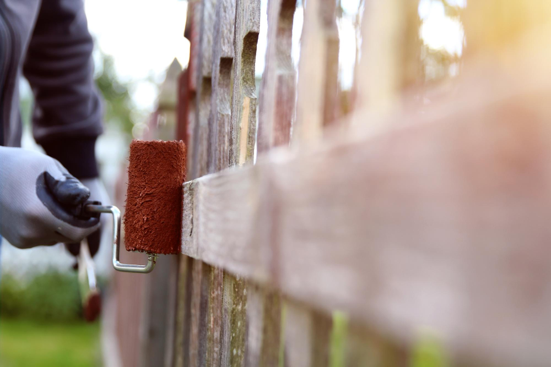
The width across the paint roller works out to 0.11 meters.
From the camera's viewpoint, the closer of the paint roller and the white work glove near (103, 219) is the paint roller.
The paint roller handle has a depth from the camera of 0.69 meters.
